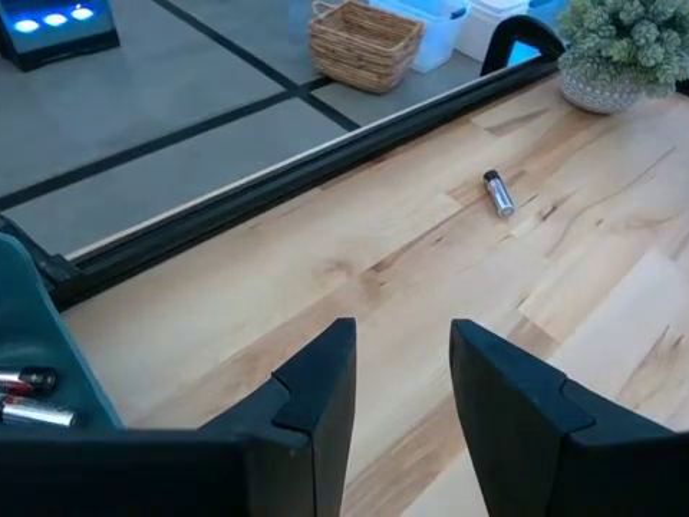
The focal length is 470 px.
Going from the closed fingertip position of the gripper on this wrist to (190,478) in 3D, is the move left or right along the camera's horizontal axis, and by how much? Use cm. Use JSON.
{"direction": "left", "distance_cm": 2.6}

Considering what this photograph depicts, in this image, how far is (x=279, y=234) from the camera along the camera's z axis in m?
0.36

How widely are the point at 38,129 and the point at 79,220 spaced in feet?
1.92

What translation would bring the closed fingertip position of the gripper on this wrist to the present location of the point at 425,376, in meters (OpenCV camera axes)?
(0.036, 0.053, 0.176)

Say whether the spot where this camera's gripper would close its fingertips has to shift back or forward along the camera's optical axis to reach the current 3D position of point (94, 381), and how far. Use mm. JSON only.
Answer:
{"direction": "forward", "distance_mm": 105}

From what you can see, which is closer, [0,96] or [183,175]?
[183,175]

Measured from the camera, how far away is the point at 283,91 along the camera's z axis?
2.13 metres

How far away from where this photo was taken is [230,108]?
2.00m

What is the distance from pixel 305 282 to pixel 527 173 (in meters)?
0.25

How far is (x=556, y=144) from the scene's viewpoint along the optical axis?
47.5 centimetres

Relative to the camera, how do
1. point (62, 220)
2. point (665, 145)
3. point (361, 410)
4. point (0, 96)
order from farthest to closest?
point (0, 96) > point (62, 220) > point (665, 145) > point (361, 410)

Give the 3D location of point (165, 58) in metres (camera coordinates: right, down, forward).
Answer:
(-0.856, -0.961, 2.258)

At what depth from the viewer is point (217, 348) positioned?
0.947 ft

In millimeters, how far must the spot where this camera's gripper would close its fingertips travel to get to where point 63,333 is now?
194

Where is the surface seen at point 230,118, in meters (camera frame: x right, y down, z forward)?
(-0.472, -0.580, 1.948)

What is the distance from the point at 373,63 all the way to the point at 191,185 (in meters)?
0.98

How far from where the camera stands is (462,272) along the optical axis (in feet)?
1.14

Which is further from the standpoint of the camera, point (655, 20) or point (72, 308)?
point (655, 20)

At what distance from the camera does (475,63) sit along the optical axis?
8.015 feet

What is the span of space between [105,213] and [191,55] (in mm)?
1138

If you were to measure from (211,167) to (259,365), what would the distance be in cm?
156.2

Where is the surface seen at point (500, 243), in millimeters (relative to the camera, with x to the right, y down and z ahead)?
(125, -12, 369)

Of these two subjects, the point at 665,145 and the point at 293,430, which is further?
the point at 665,145

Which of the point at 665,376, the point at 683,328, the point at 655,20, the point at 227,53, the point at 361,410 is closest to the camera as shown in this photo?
the point at 361,410

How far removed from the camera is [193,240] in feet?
1.13

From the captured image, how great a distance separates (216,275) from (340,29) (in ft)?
7.24

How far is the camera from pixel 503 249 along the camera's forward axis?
366 millimetres
